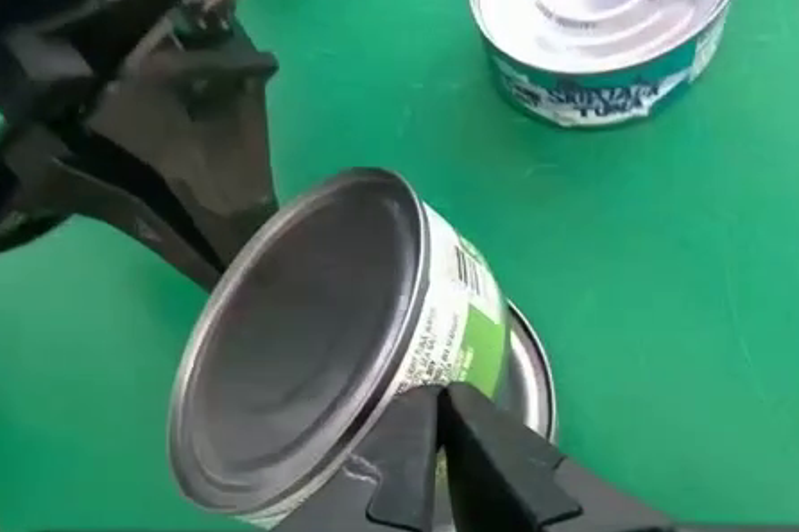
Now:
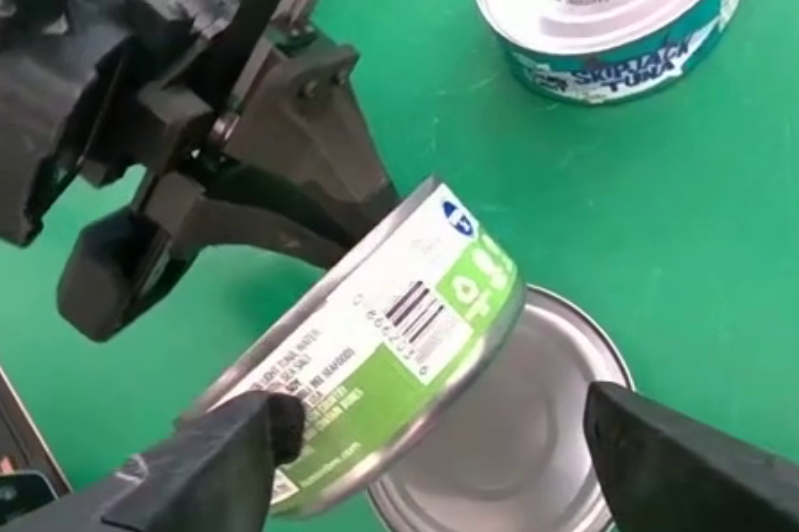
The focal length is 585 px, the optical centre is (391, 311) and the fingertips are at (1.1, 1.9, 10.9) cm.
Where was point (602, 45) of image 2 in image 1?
[581, 68]
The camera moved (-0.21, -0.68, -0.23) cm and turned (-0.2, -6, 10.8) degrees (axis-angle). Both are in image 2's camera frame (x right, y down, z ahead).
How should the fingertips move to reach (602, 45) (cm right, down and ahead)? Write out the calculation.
In image 1: (581, 68)
Lens distortion: small
Without the rotation = (581, 68) rotated by (0.2, 6, -10.8) degrees = (599, 18)
Disparity in y = 18 − 45 = -27 px
Pixels from centre = 18 − 311 = -293 px
Depth = (focal length × move down − pixels from centre × move ahead) / disparity = (585 × (-0.68) − (-293) × (-0.23)) / (-27) = (-397.8 − 67.39) / (-27) = -465.19 / (-27) = 17.2 cm
Right of the camera = (x − centre x) × depth / focal length = (602 − 391) × 17.2 / 585 = 6.2 cm
Down from the camera = (y − centre y) × depth / focal length = (45 − 311) × 17.2 / 585 = -7.8 cm
From the fingertips = (right, down, depth) − fingertips = (6.2, -7.8, 17.2) − (1.1, 1.9, 10.9) = (5.1, -9.7, 6.3) cm
If I closed now, would that point be between the fingertips? no
